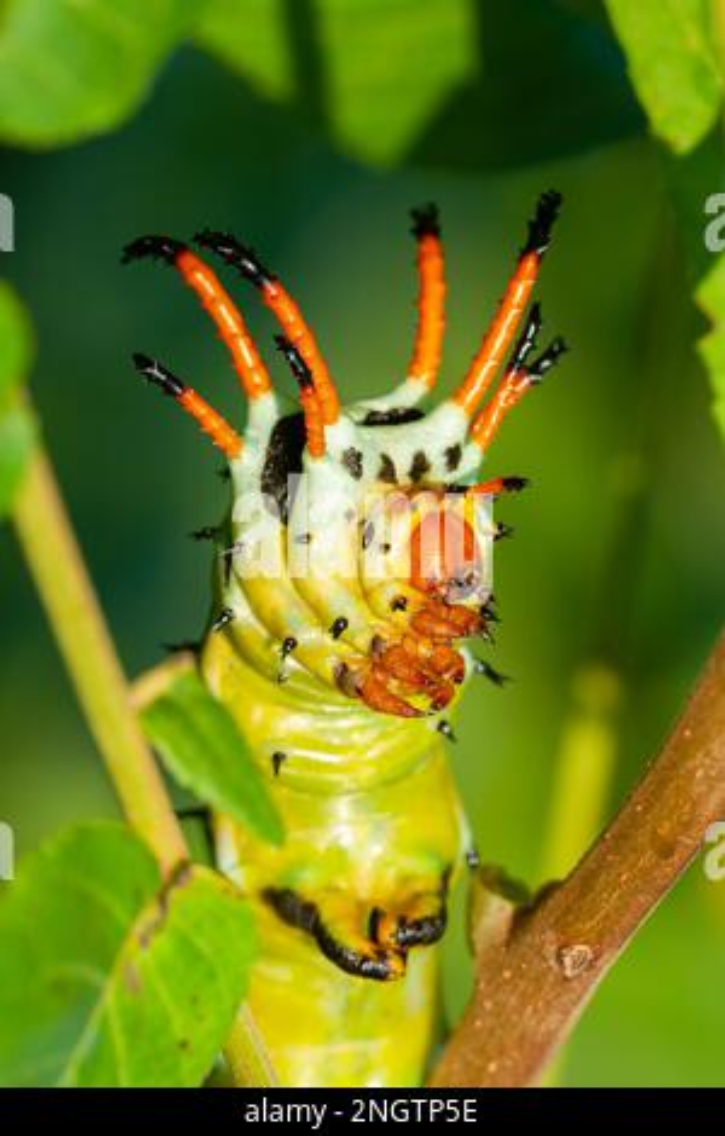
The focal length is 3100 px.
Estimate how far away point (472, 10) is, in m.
0.35
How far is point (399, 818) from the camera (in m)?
0.34
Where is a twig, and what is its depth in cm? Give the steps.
Location: (109, 702)
Edge pixels: (32, 460), (254, 1084)
Apparent span = √((254 - 32)² + (1084 - 460)²) = 662 px
Physical span ≈ 5.5 cm
Distance = focal length × physical span / apparent span = 3100 × 5.5 / 662 = 25.8 cm
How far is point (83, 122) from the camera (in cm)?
25.1
